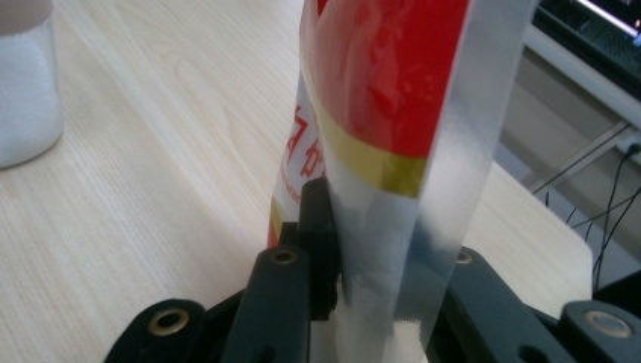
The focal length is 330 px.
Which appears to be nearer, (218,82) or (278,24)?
(218,82)

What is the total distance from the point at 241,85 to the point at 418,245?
0.972 feet

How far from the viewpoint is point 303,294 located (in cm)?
6.1

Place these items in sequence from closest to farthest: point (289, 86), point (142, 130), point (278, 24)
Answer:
point (142, 130) → point (289, 86) → point (278, 24)

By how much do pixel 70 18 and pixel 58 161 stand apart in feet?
0.534

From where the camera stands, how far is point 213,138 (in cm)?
25.8

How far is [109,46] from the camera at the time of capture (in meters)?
0.275

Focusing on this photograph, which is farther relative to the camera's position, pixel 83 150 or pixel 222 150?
pixel 222 150

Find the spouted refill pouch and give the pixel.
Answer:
(378, 114)

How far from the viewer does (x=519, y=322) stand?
2.16 inches

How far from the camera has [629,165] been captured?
4.160 ft

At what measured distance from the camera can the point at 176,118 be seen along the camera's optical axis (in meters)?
0.254

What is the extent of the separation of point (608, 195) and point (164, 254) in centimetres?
173.8

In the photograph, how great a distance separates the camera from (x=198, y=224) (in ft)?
0.672

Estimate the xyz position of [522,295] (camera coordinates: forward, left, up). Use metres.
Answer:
(0.304, -0.189, -0.106)

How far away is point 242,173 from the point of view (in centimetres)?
24.9

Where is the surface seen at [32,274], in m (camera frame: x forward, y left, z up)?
(0.151, 0.133, -0.043)

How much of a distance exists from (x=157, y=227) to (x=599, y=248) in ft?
5.992
